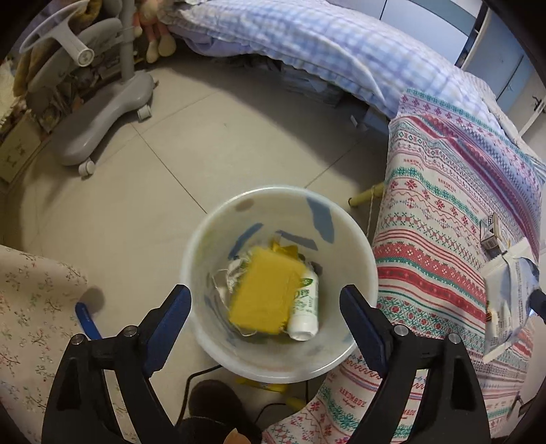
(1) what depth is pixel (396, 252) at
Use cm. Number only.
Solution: 18.8
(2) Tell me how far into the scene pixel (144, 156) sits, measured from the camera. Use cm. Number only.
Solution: 55.4
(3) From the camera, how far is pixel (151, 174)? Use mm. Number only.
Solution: 529
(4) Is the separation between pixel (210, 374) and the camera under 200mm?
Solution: no
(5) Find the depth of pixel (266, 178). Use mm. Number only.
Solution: 551
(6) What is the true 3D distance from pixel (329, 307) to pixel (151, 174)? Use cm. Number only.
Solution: 56.8
